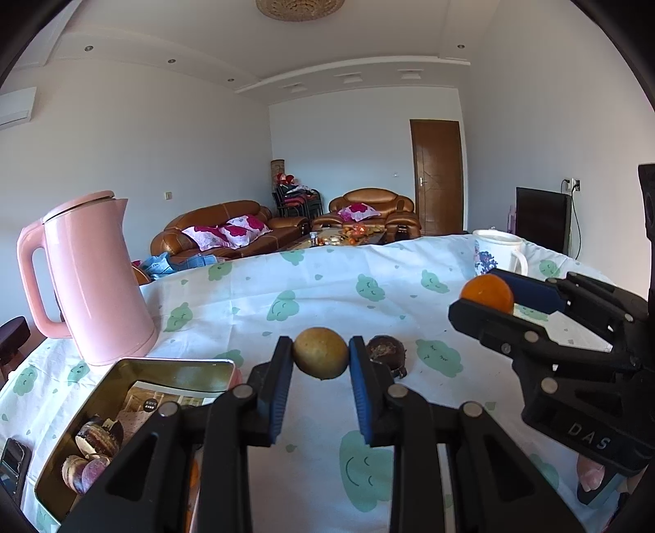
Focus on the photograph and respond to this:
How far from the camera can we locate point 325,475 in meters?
0.135

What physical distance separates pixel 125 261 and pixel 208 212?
9.144ft

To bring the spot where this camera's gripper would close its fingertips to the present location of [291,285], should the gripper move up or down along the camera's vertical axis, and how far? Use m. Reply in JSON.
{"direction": "up", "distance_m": 0.026}

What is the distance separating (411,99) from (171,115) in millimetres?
3692

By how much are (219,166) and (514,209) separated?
3.576 metres

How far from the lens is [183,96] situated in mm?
2189

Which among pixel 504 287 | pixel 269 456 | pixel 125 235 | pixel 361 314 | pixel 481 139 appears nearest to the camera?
pixel 504 287

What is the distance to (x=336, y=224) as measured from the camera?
11.057 feet

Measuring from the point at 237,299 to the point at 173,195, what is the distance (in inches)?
109.47

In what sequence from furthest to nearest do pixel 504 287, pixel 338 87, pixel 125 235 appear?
pixel 338 87 > pixel 125 235 > pixel 504 287

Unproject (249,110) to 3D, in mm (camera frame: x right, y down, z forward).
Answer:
(-1238, -2942, 3478)

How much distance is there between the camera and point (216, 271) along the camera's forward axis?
407 millimetres

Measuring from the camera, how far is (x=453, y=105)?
3.050 metres

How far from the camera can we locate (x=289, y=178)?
4.112 m

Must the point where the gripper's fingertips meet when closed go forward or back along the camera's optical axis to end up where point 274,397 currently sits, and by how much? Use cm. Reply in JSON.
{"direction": "back", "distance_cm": 5.4}

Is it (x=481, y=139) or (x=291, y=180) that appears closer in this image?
(x=481, y=139)

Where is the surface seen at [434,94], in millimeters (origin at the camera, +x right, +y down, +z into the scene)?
(1951, -3181, 3079)

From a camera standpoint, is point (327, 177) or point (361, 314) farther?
point (327, 177)

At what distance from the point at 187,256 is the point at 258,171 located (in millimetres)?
2554

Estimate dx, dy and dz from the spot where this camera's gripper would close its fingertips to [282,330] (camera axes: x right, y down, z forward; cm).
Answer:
(-5.0, 3.1, 19.3)

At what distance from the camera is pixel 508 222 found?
1786 millimetres

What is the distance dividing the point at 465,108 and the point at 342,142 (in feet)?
7.457

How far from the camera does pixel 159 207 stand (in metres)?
2.262

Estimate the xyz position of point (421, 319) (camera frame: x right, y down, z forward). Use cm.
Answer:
(13.4, 5.2, 31.2)

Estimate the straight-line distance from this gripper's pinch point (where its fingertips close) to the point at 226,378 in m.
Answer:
0.119

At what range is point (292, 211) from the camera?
3.986 metres

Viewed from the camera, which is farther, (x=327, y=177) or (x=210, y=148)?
(x=327, y=177)
